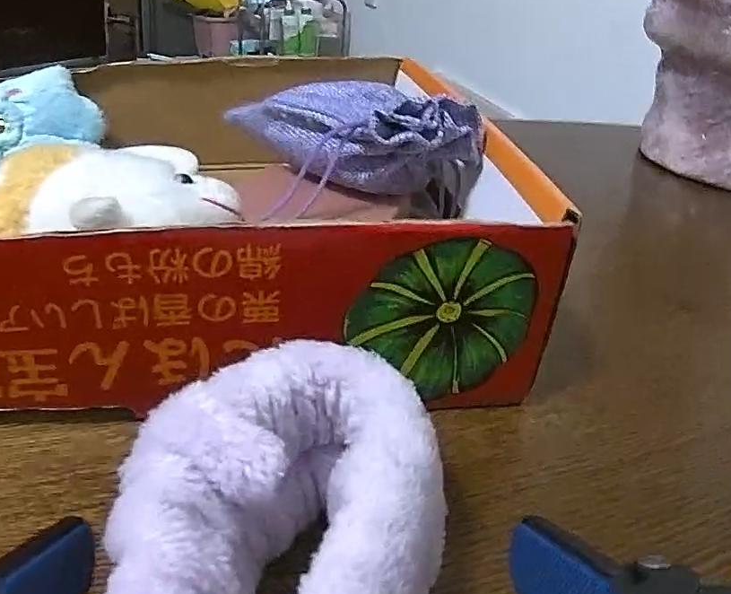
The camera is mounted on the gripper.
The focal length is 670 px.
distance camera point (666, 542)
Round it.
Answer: Looks like 0.18m.
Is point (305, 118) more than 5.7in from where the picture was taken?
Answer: Yep
